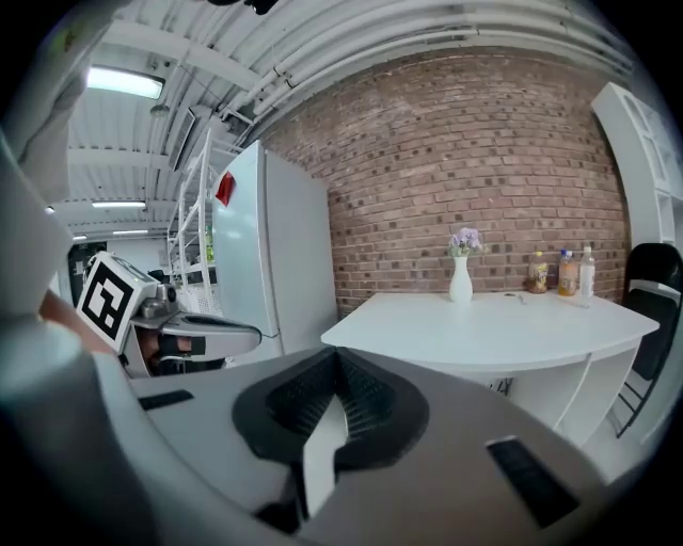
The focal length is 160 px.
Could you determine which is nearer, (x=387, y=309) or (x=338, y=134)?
(x=387, y=309)

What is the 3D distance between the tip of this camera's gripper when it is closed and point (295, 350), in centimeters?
72.4

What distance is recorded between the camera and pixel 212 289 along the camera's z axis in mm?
1168

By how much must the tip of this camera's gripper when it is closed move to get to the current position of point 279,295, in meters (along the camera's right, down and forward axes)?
(-0.252, 0.047, 0.555)

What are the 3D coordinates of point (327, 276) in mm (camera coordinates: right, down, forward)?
(-80, 27, 1007)

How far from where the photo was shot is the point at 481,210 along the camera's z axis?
652mm

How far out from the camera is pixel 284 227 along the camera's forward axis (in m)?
0.697

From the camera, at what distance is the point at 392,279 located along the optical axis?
94.6cm

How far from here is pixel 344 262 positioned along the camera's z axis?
109.5 cm

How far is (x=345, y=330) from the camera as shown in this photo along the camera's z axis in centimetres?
53.3

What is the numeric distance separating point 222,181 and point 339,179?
0.730 metres

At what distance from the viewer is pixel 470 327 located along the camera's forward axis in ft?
1.345

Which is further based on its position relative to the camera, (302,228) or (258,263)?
(302,228)

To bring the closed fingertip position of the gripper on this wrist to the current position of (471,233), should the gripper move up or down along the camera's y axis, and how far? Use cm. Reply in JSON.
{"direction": "up", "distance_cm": 21.5}

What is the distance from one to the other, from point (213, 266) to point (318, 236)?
67.7 cm

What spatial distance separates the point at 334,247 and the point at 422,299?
0.653m

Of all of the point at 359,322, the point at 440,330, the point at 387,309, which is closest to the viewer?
the point at 440,330

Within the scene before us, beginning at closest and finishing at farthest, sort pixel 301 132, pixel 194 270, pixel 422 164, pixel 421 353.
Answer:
pixel 421 353
pixel 422 164
pixel 194 270
pixel 301 132

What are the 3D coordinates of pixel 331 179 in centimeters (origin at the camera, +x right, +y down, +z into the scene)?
(-6.0, -66.6, 106.7)

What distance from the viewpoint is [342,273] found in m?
1.113

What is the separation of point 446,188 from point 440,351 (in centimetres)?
82.7

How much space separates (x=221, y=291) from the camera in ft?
2.647

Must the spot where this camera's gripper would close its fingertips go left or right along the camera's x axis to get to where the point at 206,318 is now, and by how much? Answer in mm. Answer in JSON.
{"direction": "left", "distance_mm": 163}

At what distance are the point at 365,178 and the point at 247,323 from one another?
1072 mm

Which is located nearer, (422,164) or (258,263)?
(258,263)

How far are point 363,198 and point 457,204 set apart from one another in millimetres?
550

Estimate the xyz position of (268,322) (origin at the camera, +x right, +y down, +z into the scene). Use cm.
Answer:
(-28.7, 20.2, 60.6)
